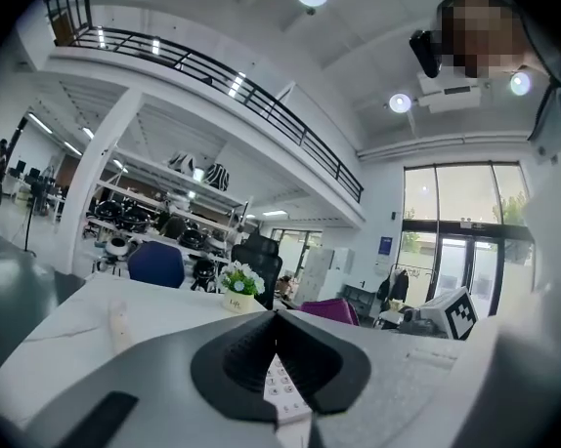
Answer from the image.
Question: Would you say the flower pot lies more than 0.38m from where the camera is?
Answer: yes

